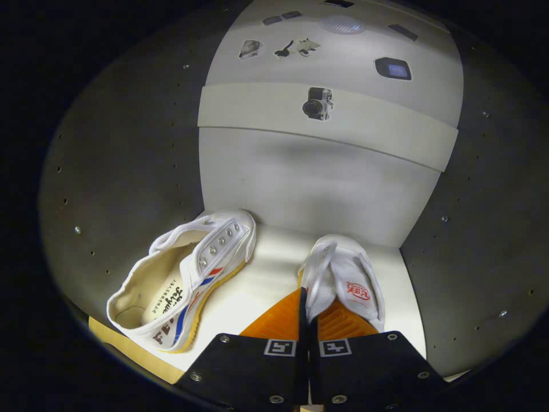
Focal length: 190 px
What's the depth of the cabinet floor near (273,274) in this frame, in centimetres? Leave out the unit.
21.3

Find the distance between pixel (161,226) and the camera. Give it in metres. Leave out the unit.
0.213

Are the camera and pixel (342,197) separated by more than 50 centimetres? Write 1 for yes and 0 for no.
0

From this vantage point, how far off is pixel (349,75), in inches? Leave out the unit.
5.9

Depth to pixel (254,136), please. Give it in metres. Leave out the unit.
0.219

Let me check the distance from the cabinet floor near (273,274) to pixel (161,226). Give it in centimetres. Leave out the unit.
16.0

